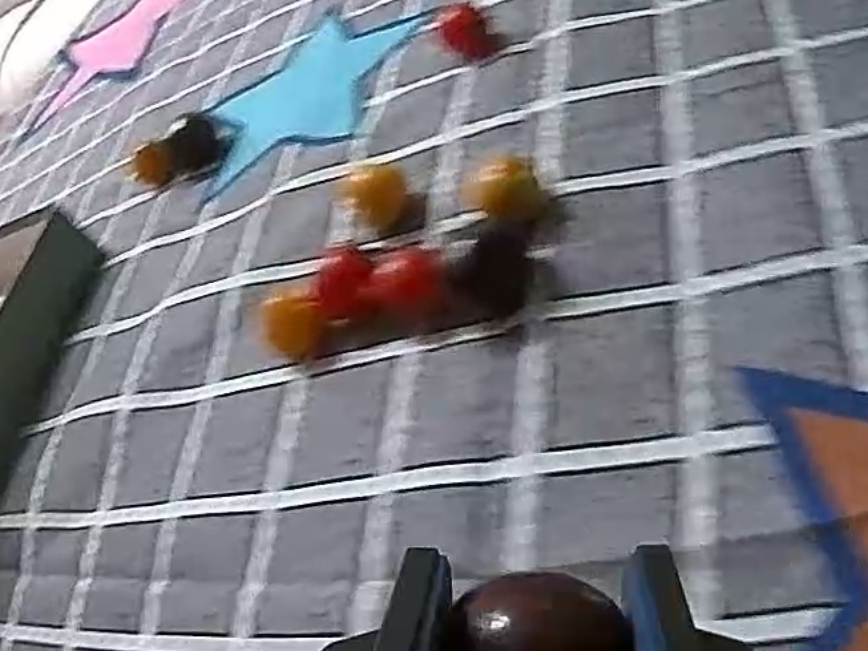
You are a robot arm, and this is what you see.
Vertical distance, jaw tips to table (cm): 3.7
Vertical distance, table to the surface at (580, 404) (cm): 0.0
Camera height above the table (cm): 15.5
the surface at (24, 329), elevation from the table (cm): 2.0
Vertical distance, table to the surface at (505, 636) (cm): 6.1
